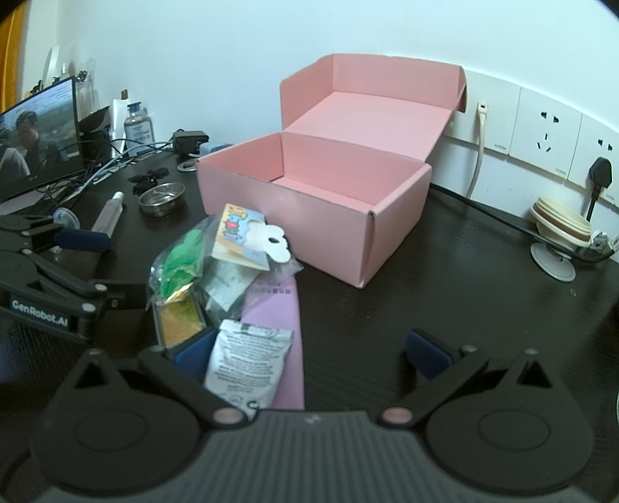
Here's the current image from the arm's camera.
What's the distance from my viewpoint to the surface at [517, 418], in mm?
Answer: ~46 mm
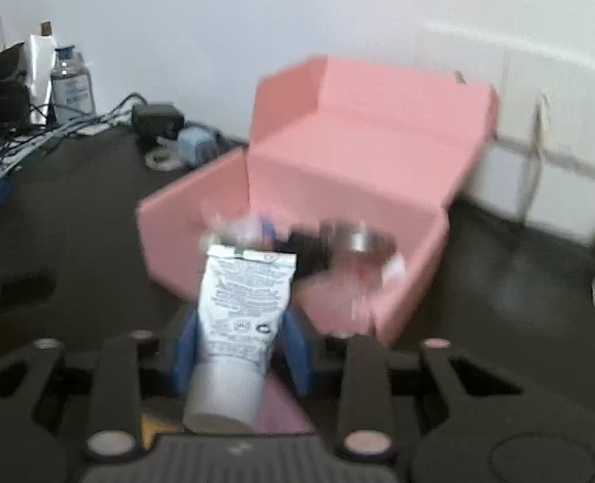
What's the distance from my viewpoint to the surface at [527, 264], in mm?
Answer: ~338 mm
